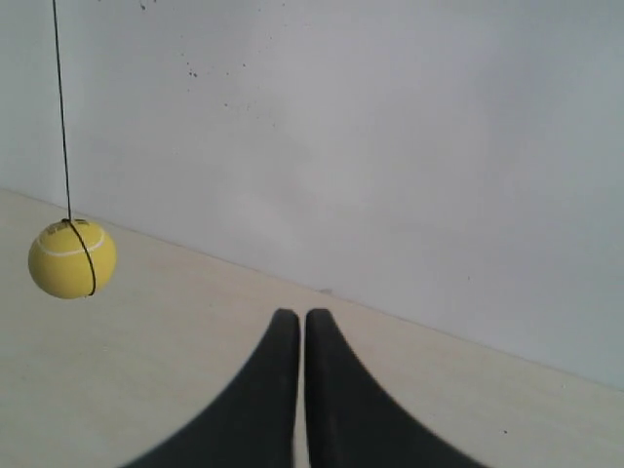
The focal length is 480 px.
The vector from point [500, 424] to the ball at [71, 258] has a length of 20.2 inches.
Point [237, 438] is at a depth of 2.6 inches.
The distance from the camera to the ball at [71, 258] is 13.9 inches.
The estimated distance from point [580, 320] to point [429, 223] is 9.5 inches.
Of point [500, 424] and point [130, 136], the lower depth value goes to point [500, 424].
